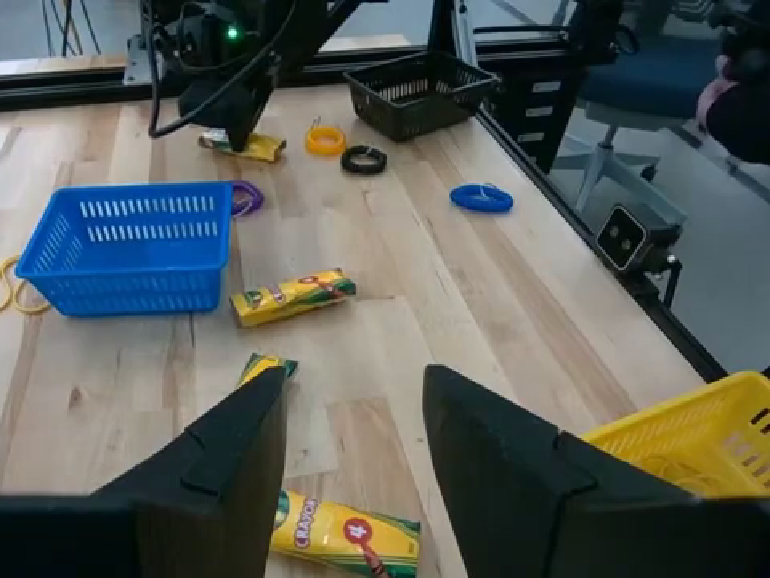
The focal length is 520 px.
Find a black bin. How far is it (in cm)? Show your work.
Position in the image: (441, 93)
Opposite edges: (355, 112), (491, 75)
Apparent size = √((491 - 355)² + (112 - 75)²) = 141 px
Physical size ≈ 17.5 cm
Distance = focal length × physical size / apparent size = 520 × 17.5 / 141 = 64.5 cm
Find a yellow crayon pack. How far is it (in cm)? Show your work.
Position in the image: (267, 304)
Opposite edges: (236, 312), (350, 281)
Apparent size = √((350 - 236)² + (312 - 281)²) = 118 px
Physical size ≈ 9.3 cm
Distance = focal length × physical size / apparent size = 520 × 9.3 / 118 = 41.0 cm
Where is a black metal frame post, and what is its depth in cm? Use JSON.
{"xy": [530, 61], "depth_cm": 76.0}
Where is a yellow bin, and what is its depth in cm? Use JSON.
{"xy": [727, 440], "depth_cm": 32.0}
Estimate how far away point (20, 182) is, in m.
0.56
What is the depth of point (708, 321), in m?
1.55
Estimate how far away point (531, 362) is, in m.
0.38
